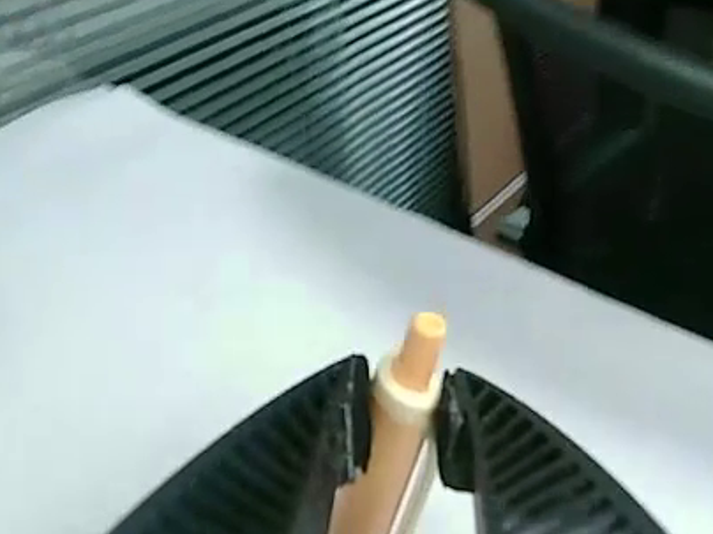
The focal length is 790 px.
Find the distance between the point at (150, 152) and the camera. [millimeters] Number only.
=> 648
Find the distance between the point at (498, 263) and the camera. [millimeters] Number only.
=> 542
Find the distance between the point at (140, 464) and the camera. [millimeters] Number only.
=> 439
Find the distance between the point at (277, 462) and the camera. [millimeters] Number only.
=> 108
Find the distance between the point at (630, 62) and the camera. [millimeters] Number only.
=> 430
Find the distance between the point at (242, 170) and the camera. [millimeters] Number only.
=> 629
